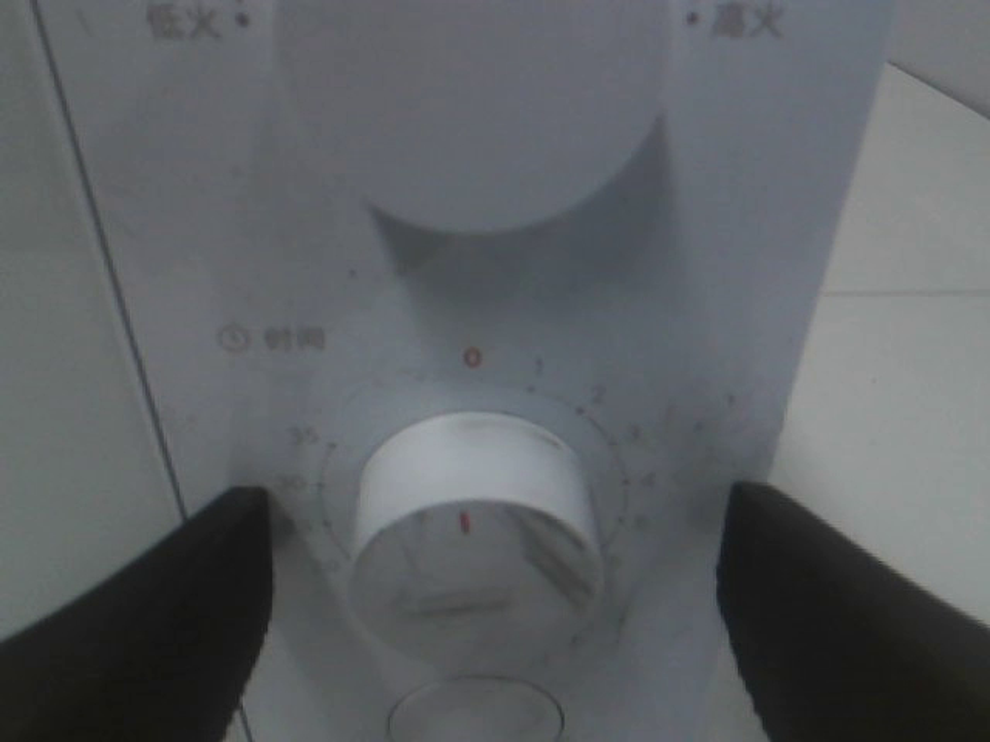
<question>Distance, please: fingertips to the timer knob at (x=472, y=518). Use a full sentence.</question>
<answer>The straight-line distance between the gripper tips and the timer knob at (x=472, y=518) is 1.8 cm.</answer>
